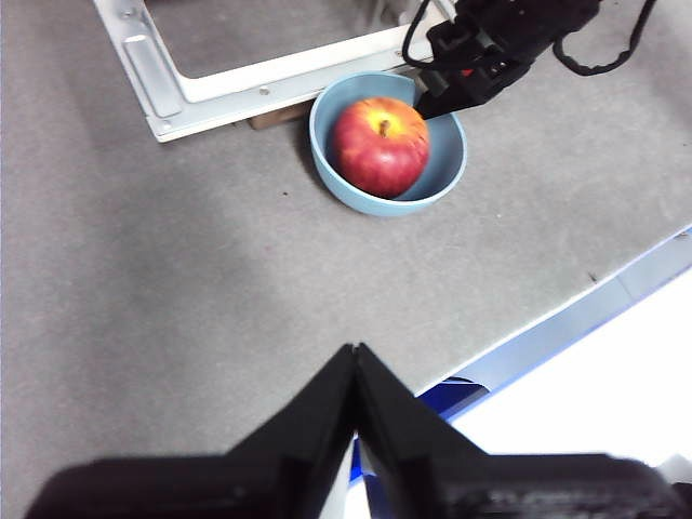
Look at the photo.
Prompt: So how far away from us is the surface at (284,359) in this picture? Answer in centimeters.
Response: 34.5 cm

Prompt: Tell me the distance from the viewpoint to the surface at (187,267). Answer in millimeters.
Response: 351 mm

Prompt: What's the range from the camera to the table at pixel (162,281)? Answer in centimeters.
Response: 34.4 cm

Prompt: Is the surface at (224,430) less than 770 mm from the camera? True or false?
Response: true

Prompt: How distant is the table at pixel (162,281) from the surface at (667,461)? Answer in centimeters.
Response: 41.4 cm

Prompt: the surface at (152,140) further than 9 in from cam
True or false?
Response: true

